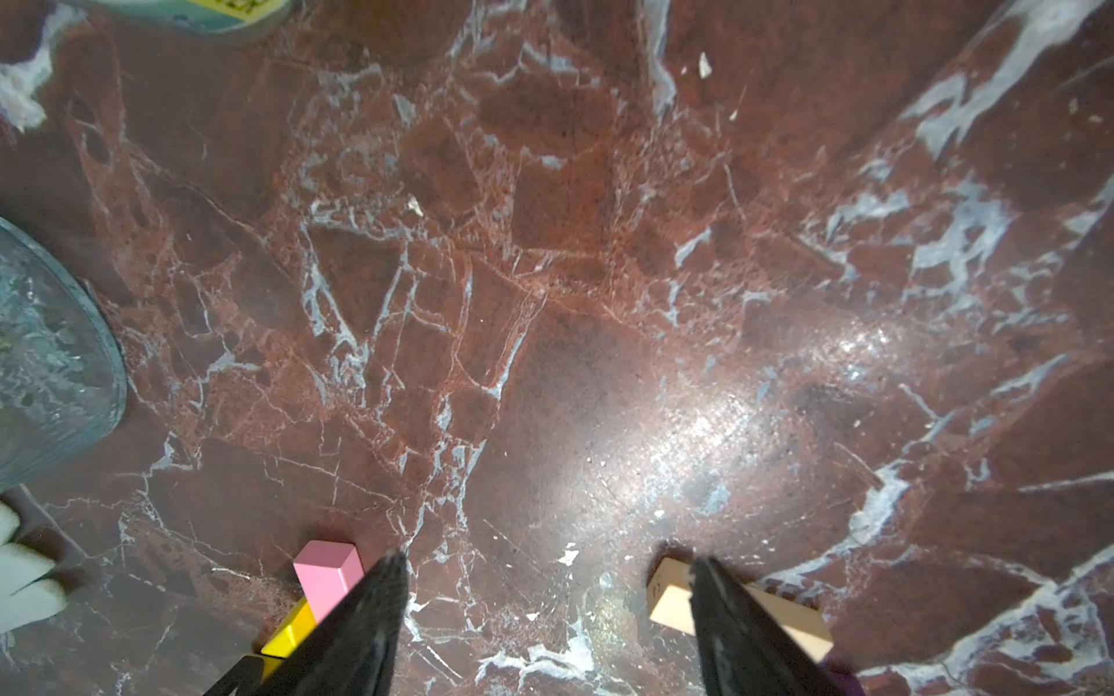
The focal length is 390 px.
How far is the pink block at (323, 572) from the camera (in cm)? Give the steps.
True size ≈ 3.6 cm
Opposite edges: (304, 593), (349, 544)
Size in the image = √((349 - 304)² + (593 - 544)²) = 67 px
Depth = focal length · true size / size in the image = 390 · 3.6 / 67 = 21.0 cm
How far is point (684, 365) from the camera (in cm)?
15.4
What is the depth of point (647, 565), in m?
0.194
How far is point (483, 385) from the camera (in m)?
0.173
